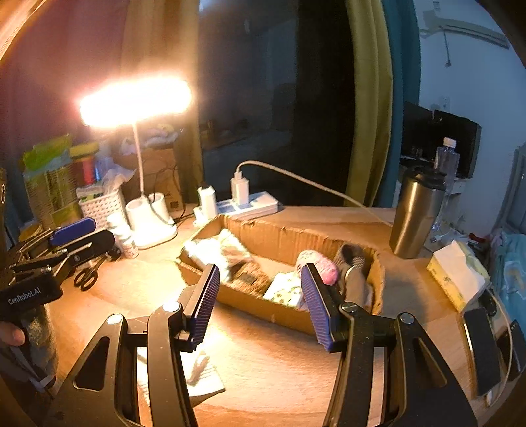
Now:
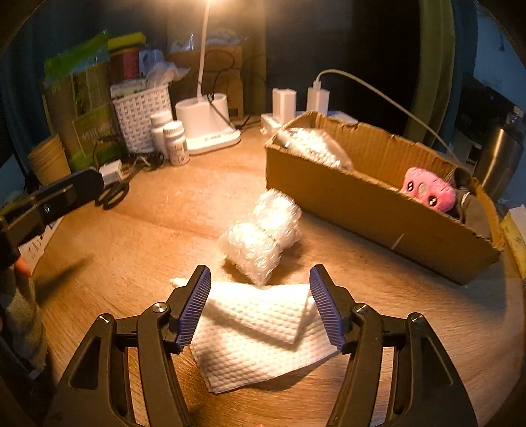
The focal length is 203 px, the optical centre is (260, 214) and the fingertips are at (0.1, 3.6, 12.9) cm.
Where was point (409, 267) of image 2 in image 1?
[291, 335]
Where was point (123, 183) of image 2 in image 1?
[93, 270]
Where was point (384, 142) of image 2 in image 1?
[277, 234]
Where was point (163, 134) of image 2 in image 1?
[117, 234]
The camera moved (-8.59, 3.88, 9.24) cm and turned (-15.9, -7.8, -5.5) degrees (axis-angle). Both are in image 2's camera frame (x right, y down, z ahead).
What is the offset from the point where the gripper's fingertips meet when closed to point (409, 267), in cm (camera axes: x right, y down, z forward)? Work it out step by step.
Match in image 1: (291, 335)
Lens distortion: too large to triangulate
Estimated depth: about 15.1 cm
Right of the camera: about 14.4 cm
Down from the camera: about 5.1 cm
From the fingertips = (right, down, depth) - fingertips = (14.4, 5.1, 15.1) - (0.1, 3.6, 12.9) = (14.3, 1.5, 2.2) cm
Between the fingers? no
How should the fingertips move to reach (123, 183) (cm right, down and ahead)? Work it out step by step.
Match in image 1: (93, 270)
Lens distortion: too large to triangulate
Estimated depth: about 24.5 cm
Right of the camera: about -20.1 cm
Down from the camera: about -4.6 cm
From the fingertips = (right, down, depth) - fingertips = (-20.1, -4.6, 24.5) - (0.1, 3.6, 12.9) = (-20.2, -8.2, 11.6) cm
Between the fingers? no
